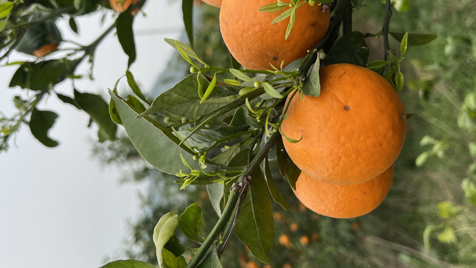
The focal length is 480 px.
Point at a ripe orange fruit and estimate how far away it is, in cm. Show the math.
Position in the image: (345, 127)
Edge pixels: (298, 166), (392, 89)
Size in the image = sqrt((392 - 298)^2 + (166 - 89)^2) = 122 px
Actual size: about 7.5 cm
Distance from the camera = focal length * actual size / size in the image = 480 * 7.5 / 122 = 29.5 cm
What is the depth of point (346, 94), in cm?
29.3
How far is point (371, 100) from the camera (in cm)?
29.5
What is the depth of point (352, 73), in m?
0.299
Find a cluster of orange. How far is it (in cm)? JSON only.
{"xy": [348, 90], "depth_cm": 29.4}
